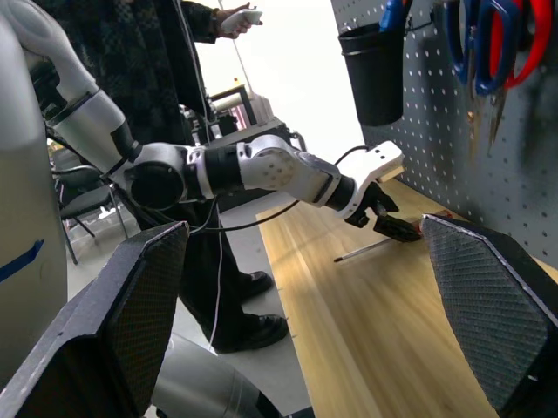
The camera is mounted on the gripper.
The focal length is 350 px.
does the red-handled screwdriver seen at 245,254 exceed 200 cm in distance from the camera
red-handled screwdriver not visible
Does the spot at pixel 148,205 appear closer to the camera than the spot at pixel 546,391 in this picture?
no
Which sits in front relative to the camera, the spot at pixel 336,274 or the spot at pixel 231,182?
spot at pixel 231,182
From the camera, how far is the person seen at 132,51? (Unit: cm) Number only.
79.5
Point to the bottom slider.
bottom slider not found
